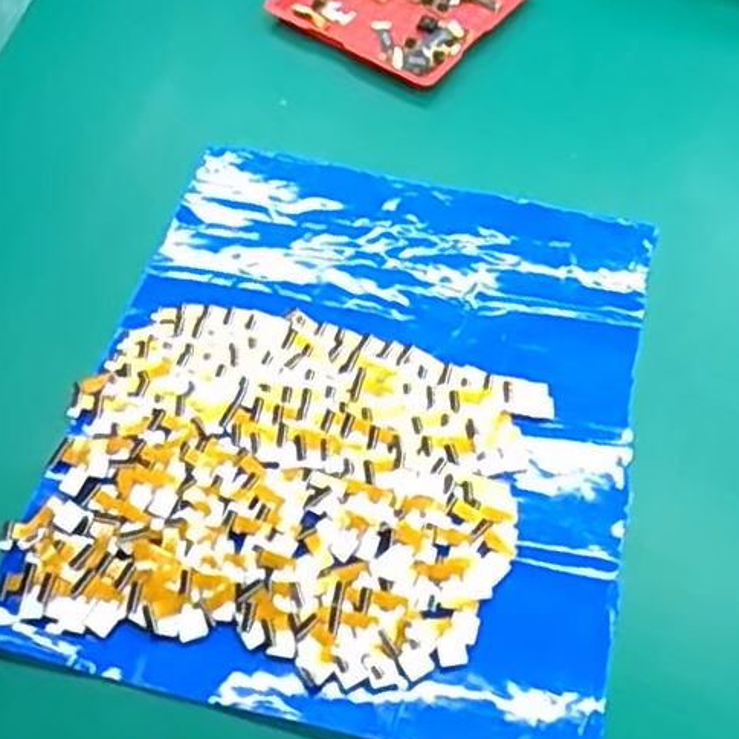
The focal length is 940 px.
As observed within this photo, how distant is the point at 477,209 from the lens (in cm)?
39.6

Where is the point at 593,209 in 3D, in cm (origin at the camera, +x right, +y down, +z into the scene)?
(9.4, -6.7, 39.8)

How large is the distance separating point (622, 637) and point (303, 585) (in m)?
0.10

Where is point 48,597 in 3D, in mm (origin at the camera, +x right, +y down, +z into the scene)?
(-101, 72, 293)

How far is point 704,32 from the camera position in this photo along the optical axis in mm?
465

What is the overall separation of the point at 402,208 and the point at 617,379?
0.12 meters

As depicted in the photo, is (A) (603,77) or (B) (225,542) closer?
(B) (225,542)

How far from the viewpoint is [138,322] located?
360 millimetres

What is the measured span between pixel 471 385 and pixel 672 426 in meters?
0.07

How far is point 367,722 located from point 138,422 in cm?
13.2

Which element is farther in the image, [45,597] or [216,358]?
[216,358]

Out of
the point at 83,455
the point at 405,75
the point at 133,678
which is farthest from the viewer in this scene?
the point at 405,75

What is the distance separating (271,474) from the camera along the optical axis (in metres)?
0.32

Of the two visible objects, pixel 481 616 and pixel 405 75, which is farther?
pixel 405 75

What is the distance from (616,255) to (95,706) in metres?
0.26

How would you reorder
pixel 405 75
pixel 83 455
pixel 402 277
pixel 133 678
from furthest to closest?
pixel 405 75 > pixel 402 277 > pixel 83 455 > pixel 133 678

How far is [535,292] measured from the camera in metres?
0.37

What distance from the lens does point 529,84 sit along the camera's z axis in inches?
17.40

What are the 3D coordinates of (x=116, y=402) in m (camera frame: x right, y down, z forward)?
(-0.091, 0.012, 0.338)

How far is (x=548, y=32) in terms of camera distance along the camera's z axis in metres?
0.46

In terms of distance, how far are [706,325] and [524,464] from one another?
0.10 metres

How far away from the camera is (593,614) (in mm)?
298

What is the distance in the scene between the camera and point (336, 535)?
310 millimetres
